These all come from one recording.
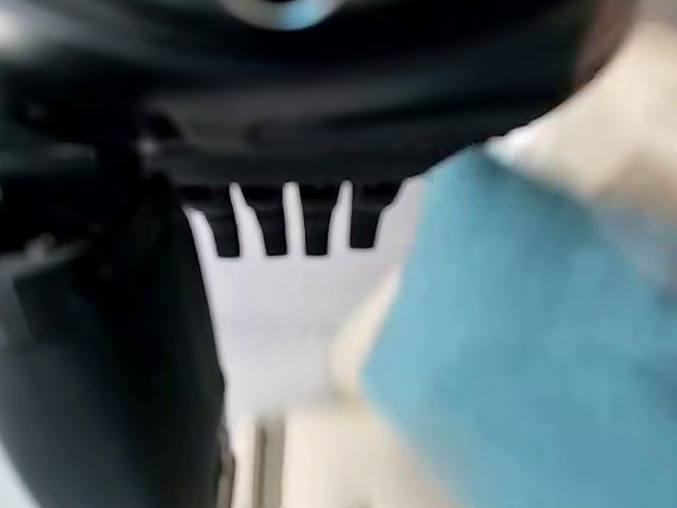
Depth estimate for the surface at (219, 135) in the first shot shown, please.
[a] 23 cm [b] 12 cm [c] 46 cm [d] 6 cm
d
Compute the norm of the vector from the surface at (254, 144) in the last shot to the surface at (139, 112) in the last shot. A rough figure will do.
2 cm
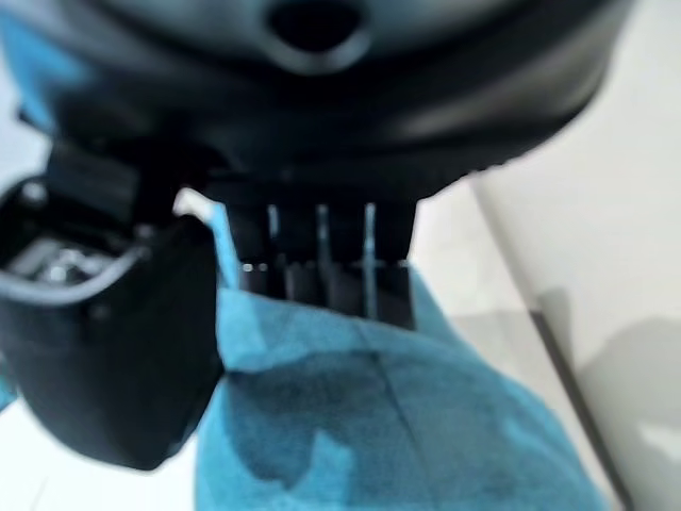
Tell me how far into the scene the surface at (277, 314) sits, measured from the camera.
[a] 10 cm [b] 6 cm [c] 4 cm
a
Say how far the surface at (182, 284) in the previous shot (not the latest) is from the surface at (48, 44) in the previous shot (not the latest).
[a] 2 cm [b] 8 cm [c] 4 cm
c
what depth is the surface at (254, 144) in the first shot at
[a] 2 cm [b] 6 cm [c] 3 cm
b
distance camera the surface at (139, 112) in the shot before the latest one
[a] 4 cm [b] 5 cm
b
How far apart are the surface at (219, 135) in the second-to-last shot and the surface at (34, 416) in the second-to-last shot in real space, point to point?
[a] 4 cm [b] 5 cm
b
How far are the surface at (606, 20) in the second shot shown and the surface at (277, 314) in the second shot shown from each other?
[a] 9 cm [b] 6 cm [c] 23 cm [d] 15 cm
a
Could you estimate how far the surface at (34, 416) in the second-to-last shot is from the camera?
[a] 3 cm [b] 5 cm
b
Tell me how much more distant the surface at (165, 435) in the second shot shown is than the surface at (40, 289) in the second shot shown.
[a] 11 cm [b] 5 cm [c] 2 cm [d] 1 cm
c
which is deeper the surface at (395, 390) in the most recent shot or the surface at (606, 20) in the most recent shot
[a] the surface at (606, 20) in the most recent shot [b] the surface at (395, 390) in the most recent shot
b
